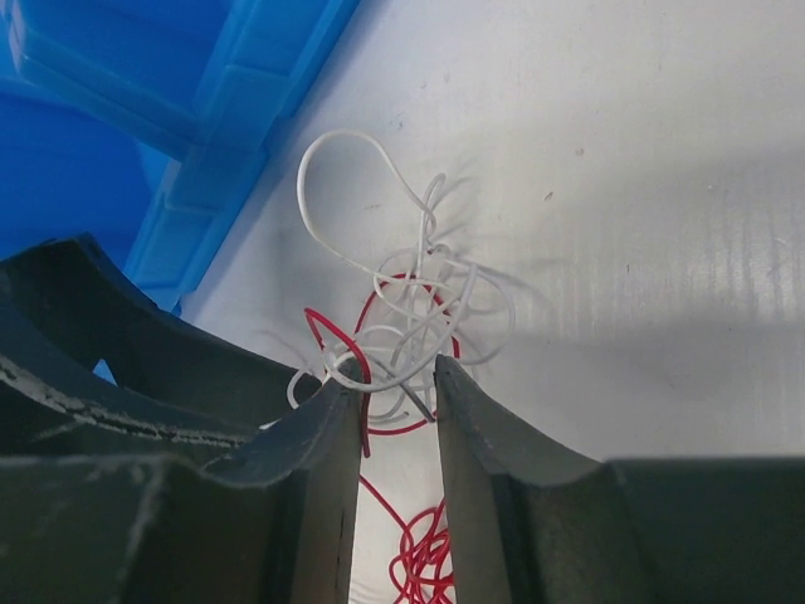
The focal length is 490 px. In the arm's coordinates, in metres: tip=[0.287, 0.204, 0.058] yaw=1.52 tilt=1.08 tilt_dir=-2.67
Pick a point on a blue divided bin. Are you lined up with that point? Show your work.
Blue divided bin: at (199, 78)
Going straight down, the gripper lands at: (488, 354)
Gap right in the image ≈ -0.124 m
Gap up in the image ≈ 0.125 m
Image right, in the arm's axes = (cos(yaw), sin(yaw)) = (cos(1.52), sin(1.52)) = (0.051, 0.999)
Image up, in the arm's axes = (-sin(yaw), cos(yaw)) = (-0.999, 0.051)
Move = gap right * image right + gap up * image up = -0.124 * (0.051, 0.999) + 0.125 * (-0.999, 0.051) = (-0.131, -0.118) m
New position = tip + move = (0.287, 0.204) + (-0.131, -0.118) = (0.156, 0.086) m
Length of the move = sqrt((-0.131)^2 + (-0.118)^2) = 0.176 m
Lined up (within 0.02 m)? 0.176 >= 0.02, so no
